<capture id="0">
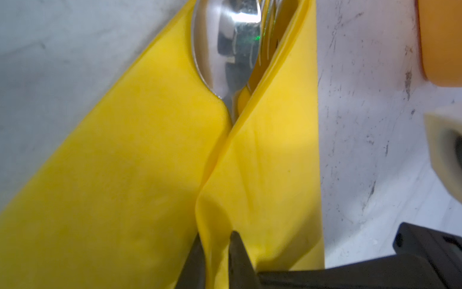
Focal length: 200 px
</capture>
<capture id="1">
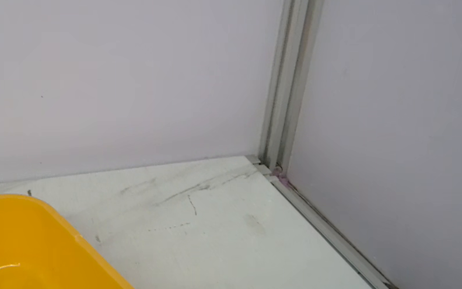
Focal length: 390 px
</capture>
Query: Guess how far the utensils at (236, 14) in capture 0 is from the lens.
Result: around 0.078 m
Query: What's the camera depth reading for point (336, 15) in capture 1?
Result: around 0.489 m
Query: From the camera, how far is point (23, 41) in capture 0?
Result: around 0.056 m
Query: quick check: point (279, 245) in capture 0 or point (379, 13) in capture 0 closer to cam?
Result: point (279, 245) in capture 0
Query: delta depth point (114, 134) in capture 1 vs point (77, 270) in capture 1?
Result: around 0.233 m
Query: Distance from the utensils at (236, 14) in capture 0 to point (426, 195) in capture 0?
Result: around 0.330 m
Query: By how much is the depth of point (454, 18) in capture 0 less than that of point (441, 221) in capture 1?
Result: 0.207 m
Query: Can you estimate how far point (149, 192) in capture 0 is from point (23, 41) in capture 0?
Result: around 0.062 m
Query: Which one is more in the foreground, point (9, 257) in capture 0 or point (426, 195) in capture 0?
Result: point (9, 257) in capture 0
